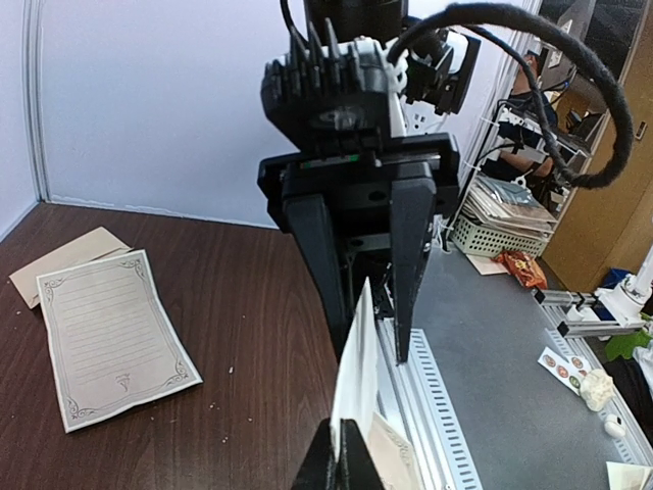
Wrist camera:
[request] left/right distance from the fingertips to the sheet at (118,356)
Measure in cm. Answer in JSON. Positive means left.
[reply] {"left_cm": 28.9}
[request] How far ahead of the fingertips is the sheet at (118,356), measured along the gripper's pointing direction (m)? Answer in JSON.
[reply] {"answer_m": 0.224}
